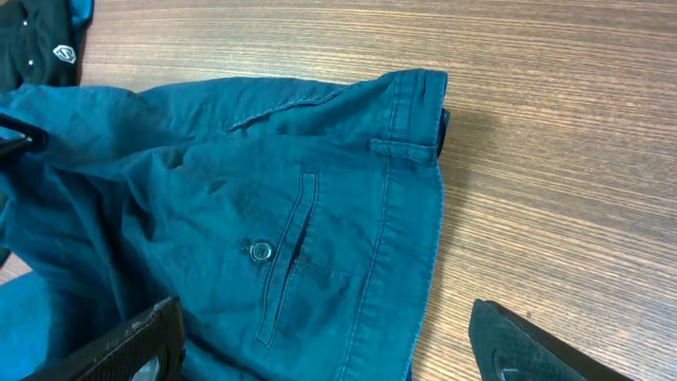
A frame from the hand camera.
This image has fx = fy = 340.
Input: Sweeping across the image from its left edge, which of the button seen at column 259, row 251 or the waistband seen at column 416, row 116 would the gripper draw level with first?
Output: the button
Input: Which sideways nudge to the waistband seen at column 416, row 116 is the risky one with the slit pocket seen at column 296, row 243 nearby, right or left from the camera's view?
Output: left
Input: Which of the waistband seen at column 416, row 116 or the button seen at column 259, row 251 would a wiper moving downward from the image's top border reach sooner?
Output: the waistband
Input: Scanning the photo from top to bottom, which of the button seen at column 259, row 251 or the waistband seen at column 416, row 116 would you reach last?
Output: the button
